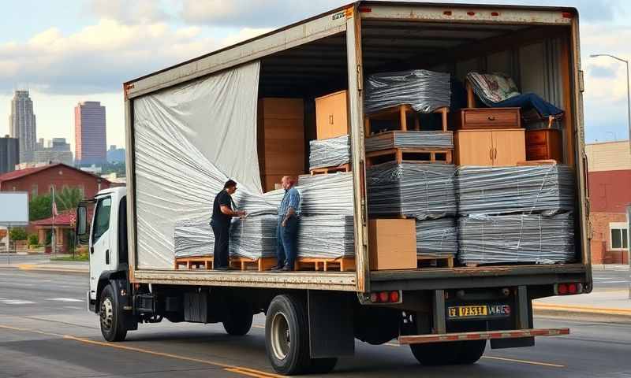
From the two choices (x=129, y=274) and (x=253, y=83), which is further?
(x=129, y=274)

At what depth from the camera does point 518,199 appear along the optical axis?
12.4 meters

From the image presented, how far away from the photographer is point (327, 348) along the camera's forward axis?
40.5 ft

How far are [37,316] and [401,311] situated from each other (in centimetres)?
1494

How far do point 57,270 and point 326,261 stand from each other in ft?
153

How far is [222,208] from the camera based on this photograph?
549 inches

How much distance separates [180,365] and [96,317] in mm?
10622

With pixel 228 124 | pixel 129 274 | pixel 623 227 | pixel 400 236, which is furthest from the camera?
pixel 623 227

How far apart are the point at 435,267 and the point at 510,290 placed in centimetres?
86

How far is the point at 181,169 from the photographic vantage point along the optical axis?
15.6 metres

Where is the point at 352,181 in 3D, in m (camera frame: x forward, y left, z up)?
(11.80, -0.38, 0.08)

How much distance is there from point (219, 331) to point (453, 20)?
393 inches

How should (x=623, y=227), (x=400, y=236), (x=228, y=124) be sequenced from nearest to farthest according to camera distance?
(x=400, y=236), (x=228, y=124), (x=623, y=227)

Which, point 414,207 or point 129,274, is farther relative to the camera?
point 129,274

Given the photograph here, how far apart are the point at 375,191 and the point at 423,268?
996 millimetres

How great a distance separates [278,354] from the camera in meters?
13.1

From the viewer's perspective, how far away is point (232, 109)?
14.1 m

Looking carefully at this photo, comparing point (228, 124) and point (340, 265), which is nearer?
point (340, 265)

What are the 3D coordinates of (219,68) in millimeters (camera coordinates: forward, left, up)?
(14188, 1202, 1509)

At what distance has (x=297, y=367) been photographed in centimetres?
1266

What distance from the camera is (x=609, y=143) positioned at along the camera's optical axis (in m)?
61.6

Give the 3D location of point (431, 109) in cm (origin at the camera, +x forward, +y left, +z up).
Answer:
(1238, -127, 87)

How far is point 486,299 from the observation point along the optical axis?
12.1m
